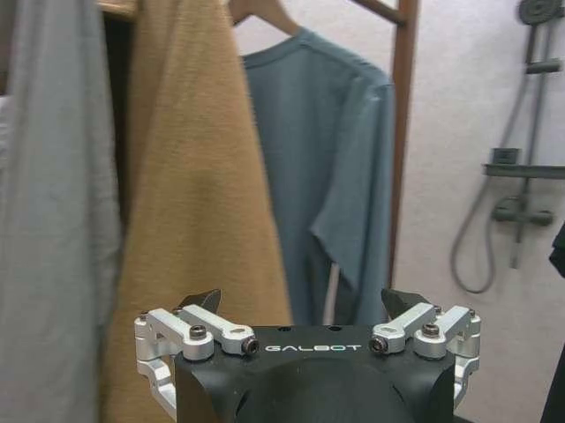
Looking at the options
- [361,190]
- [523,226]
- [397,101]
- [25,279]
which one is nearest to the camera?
[25,279]

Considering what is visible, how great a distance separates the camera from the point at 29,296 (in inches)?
10.01

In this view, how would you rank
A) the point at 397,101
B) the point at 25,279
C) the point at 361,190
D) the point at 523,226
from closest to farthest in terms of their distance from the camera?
the point at 25,279
the point at 361,190
the point at 397,101
the point at 523,226

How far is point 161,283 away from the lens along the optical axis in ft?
1.048

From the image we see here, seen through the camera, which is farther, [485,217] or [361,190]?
[485,217]

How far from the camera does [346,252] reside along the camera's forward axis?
50.0cm

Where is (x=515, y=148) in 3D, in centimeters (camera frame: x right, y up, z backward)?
(88.4, 26.0, -131.7)

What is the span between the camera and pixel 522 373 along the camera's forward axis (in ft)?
4.435

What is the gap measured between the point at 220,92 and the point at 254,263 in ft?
0.532

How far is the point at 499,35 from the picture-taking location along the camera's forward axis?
1.327 metres

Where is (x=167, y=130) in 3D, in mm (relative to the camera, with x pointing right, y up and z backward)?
(-106, 78, -316)

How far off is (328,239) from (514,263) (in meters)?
1.141

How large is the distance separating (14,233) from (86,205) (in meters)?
0.052

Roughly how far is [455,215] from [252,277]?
4.425 feet

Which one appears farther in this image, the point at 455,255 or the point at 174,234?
the point at 455,255

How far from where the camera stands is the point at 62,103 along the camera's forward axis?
26.1cm

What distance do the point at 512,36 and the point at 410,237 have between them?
2.858 ft

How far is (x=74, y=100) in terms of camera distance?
0.868 feet

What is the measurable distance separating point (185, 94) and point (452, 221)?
1401mm

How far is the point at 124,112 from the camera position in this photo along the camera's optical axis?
1.282ft

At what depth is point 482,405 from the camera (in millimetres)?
1435

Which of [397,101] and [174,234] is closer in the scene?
[174,234]

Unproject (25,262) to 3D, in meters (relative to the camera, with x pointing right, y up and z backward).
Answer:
(-0.191, -0.034, -0.254)
